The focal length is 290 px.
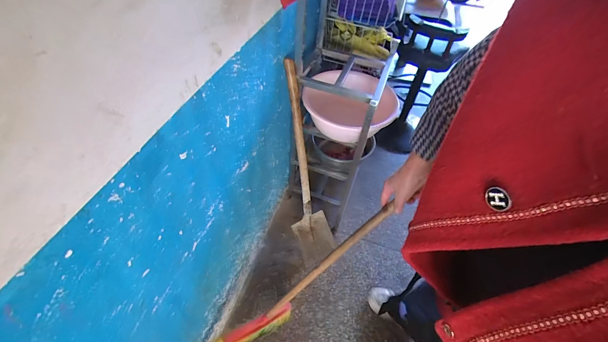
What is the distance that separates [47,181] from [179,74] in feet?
0.79

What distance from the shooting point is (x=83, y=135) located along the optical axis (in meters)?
0.34

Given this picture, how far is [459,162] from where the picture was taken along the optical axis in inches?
8.84

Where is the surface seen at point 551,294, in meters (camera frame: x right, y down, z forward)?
(0.143, 0.071, 0.167)

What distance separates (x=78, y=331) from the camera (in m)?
0.41

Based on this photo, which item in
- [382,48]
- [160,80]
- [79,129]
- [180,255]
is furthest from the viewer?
[382,48]

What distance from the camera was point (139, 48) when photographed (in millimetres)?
384

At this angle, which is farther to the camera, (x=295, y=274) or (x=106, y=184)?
(x=295, y=274)

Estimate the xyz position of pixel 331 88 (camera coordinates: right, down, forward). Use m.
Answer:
(0.091, -0.269, 0.951)

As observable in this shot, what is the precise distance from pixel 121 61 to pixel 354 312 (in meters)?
1.12

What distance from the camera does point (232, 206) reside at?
0.85m

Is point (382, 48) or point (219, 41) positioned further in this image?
point (382, 48)

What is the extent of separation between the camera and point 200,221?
0.68 metres

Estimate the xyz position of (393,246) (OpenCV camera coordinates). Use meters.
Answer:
(0.409, 0.345, 1.319)

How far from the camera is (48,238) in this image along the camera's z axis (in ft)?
1.07

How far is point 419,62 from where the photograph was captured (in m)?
1.40

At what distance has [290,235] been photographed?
1354 mm

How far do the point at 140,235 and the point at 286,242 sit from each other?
2.916 feet

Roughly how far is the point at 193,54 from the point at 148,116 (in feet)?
0.47

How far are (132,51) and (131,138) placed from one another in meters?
0.11

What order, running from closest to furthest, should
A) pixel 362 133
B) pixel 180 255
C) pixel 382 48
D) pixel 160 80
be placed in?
pixel 160 80 < pixel 180 255 < pixel 362 133 < pixel 382 48

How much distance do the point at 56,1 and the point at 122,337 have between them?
521mm

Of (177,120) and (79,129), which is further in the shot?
(177,120)
